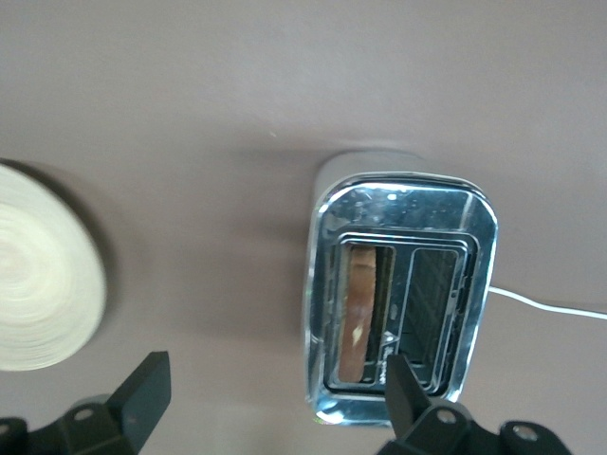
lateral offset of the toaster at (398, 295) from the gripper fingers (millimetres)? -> right 92 mm
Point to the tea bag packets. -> no tea bag packets visible
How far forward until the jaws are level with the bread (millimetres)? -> 133 mm
